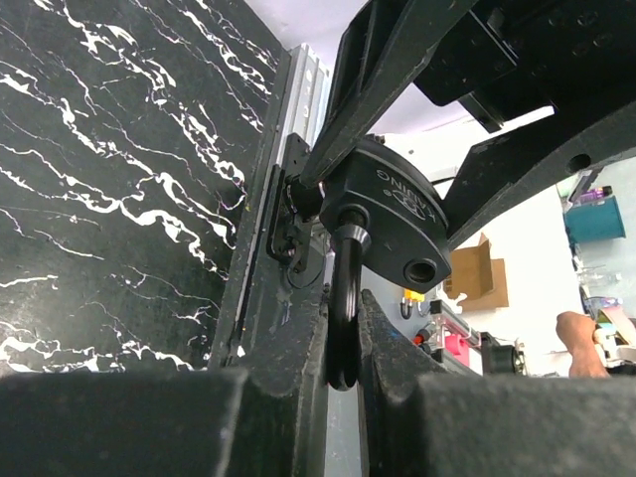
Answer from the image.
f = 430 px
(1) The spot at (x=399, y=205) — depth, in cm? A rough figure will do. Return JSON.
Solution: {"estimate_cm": 15}
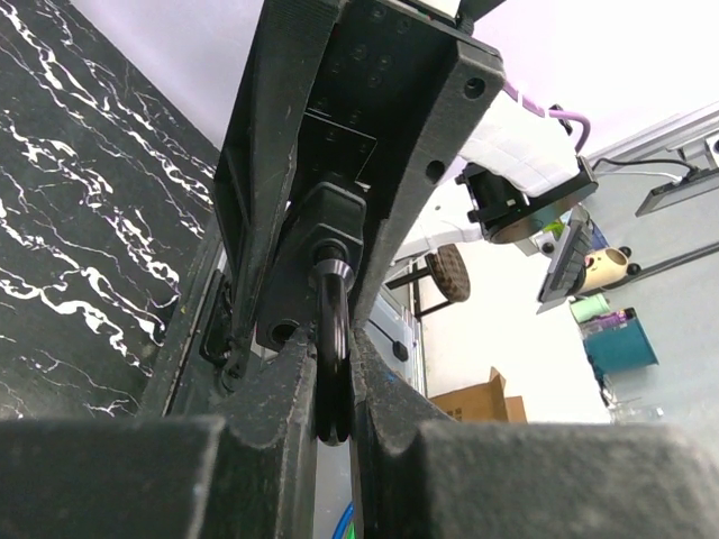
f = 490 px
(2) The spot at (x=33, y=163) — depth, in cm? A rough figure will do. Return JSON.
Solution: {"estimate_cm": 47}
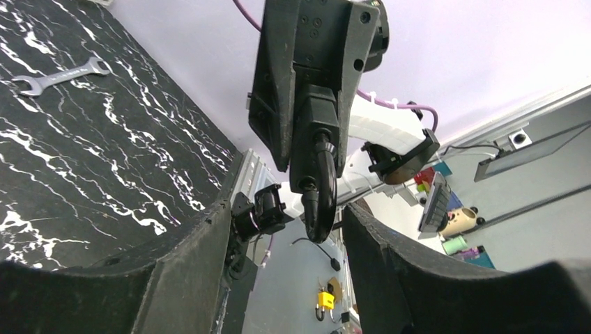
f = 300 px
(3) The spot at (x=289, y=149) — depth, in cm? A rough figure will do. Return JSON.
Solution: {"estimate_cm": 18}
